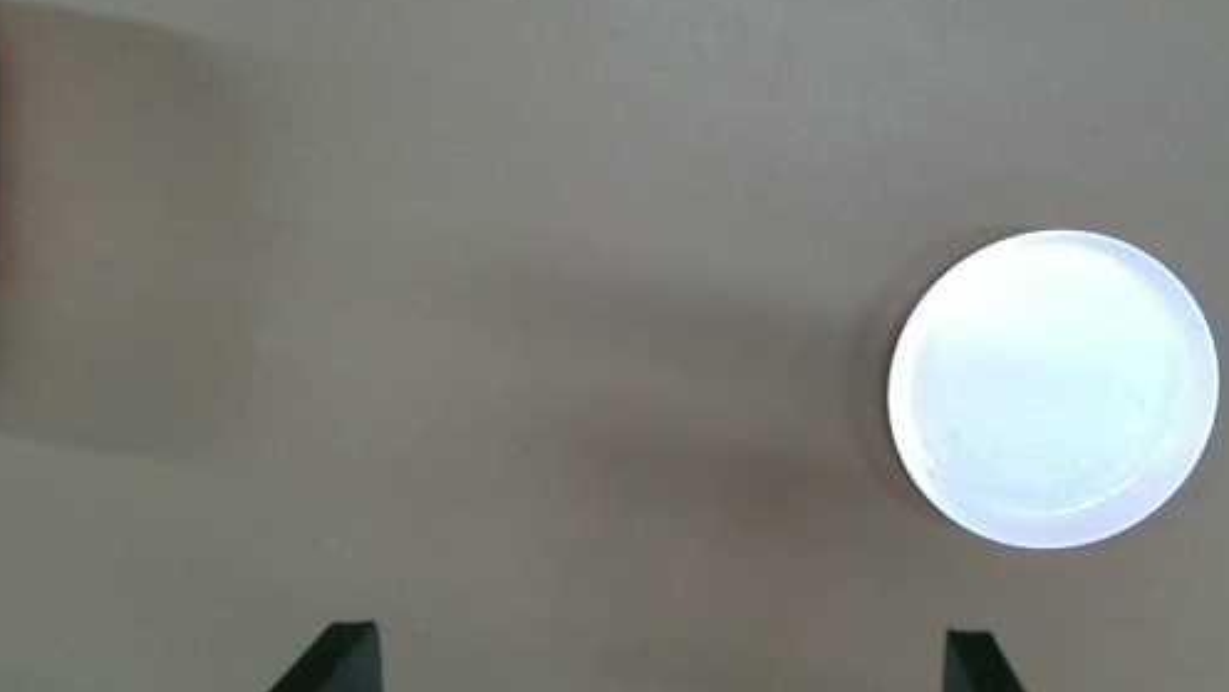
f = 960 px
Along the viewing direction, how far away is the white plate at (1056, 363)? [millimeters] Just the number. 553
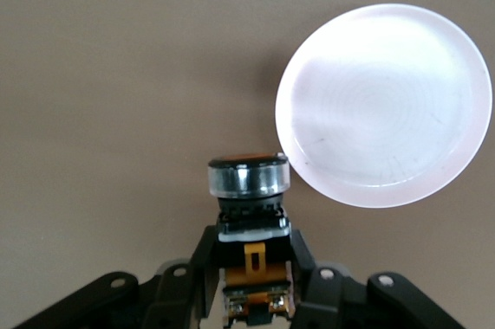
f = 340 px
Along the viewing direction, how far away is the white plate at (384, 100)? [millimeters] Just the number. 305
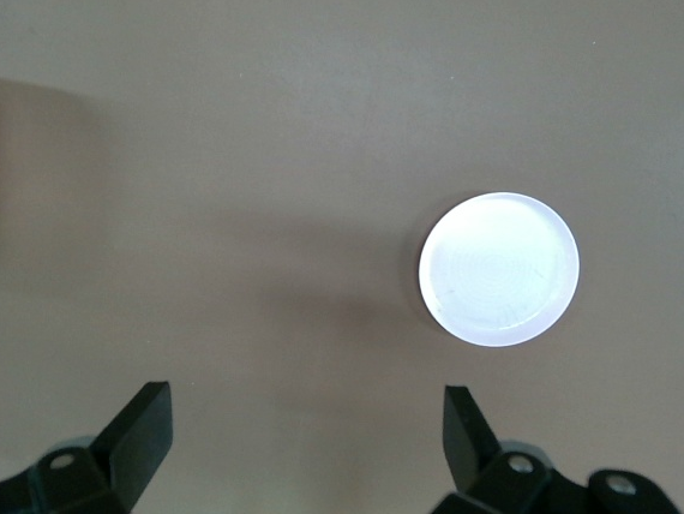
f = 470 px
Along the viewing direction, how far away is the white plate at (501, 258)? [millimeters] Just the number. 553
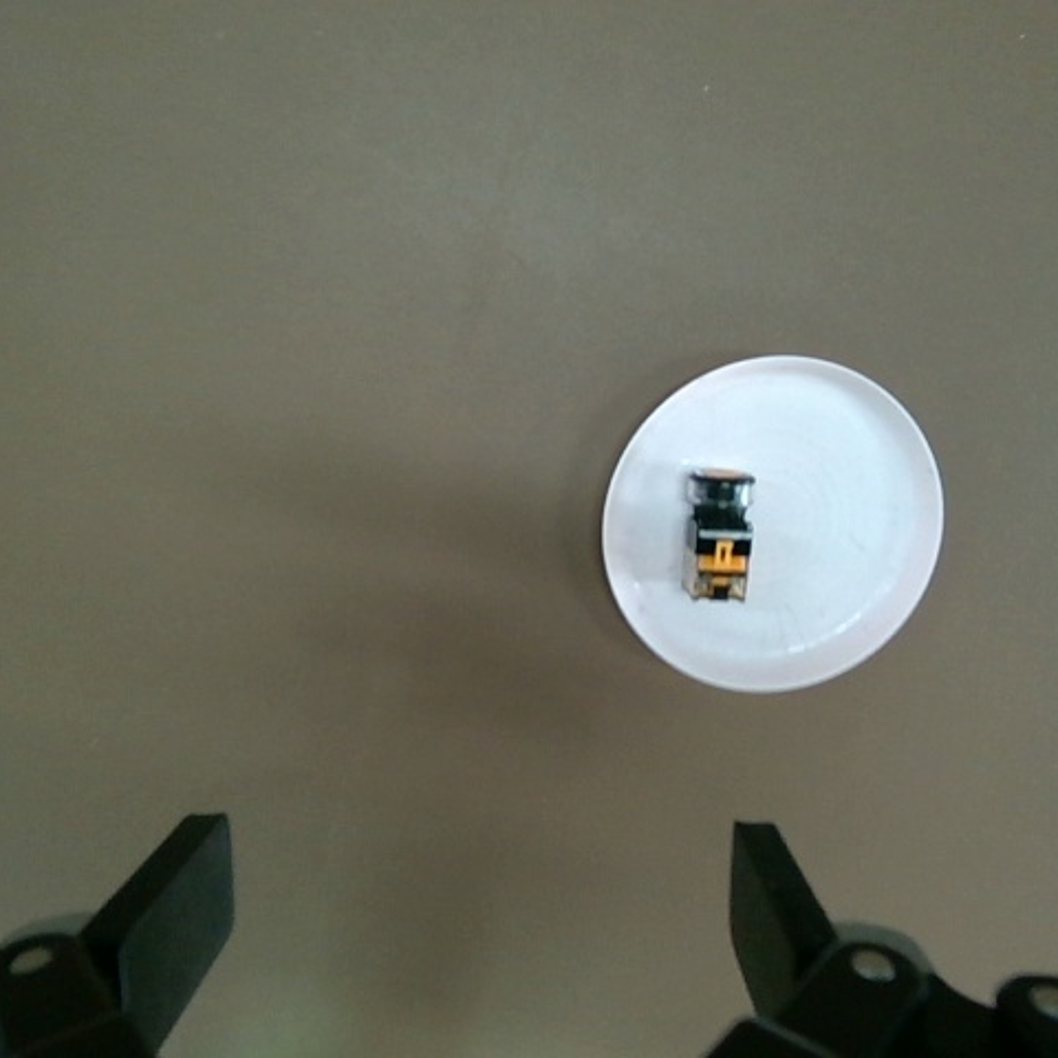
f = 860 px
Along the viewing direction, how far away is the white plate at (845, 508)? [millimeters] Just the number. 473
